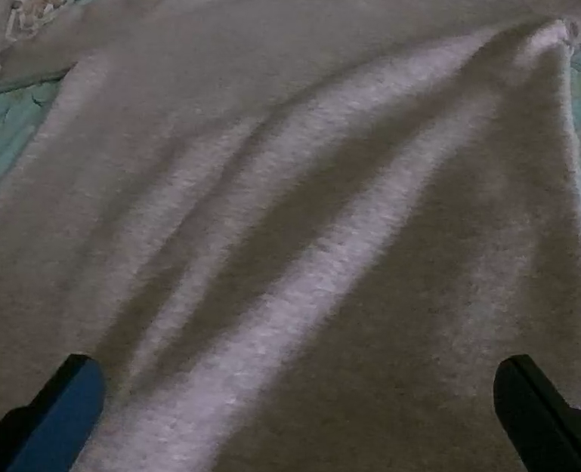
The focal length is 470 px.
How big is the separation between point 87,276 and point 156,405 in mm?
112

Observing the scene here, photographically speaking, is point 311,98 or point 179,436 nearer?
point 179,436

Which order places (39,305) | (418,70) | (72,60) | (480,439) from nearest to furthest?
(480,439), (39,305), (418,70), (72,60)

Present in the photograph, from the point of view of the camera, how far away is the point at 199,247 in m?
0.260

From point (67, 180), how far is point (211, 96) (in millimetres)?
135

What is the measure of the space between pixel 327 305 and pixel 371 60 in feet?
0.694

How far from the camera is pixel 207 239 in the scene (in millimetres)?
263

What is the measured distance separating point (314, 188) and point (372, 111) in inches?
3.17

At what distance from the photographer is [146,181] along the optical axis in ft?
1.021

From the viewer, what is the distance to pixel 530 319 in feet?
0.554

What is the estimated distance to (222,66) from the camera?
1.263 ft

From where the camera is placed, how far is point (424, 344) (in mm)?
185

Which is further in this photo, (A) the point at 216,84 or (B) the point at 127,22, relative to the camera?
(B) the point at 127,22

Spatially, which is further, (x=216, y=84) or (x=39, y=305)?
(x=216, y=84)

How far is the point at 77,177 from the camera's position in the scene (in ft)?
1.108

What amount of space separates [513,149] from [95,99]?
36.7 cm

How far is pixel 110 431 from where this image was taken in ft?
0.622

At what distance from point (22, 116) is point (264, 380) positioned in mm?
421

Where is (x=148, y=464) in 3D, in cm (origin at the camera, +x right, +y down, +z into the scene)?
(-6.3, 10.2, 18.3)

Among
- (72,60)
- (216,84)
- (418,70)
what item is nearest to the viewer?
(418,70)

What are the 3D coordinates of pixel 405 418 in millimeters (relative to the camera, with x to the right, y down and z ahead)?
(44, 71, 167)

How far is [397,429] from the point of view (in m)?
0.165

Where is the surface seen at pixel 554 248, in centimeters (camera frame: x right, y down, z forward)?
(11.8, 0.6, 18.4)
